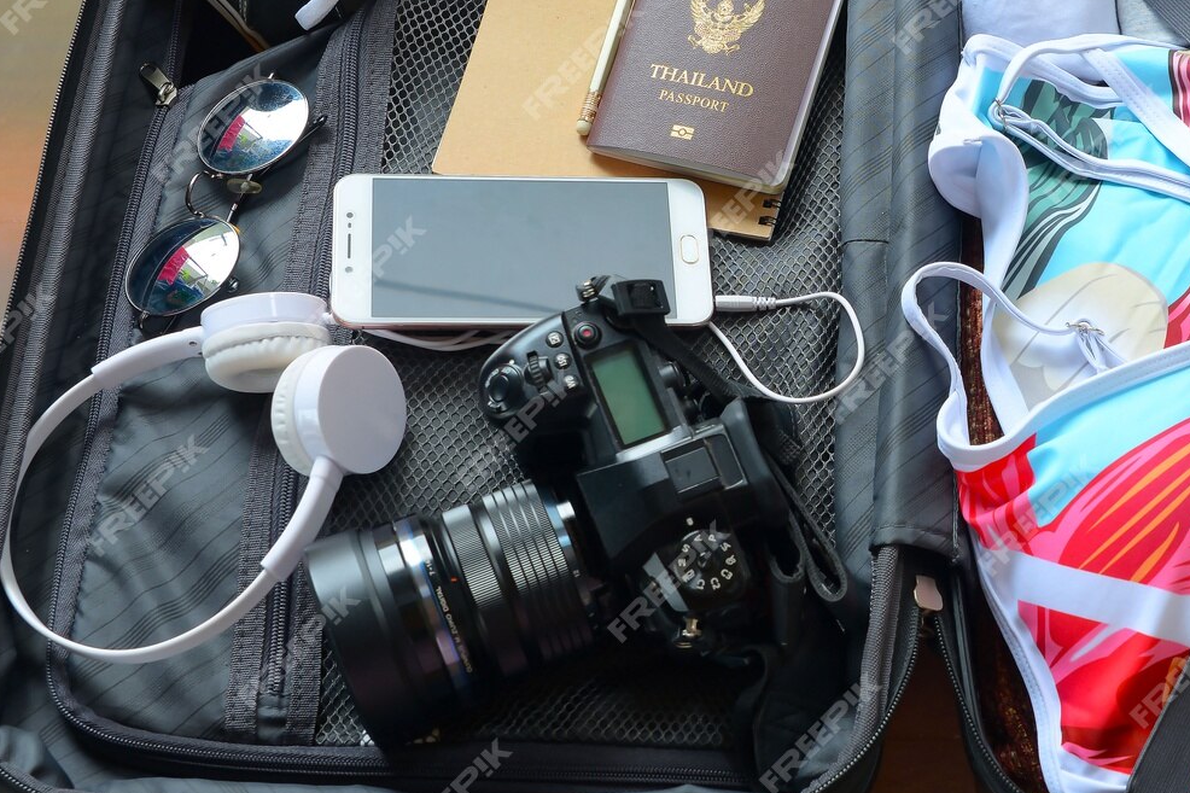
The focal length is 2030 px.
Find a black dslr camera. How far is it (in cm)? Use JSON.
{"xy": [567, 529], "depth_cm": 82.9}
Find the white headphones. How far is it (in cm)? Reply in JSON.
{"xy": [302, 423], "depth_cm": 83.6}
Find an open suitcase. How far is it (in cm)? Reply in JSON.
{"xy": [210, 509], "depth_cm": 88.2}
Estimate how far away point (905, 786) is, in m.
0.983
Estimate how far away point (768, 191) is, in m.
0.964
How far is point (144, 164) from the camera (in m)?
0.964
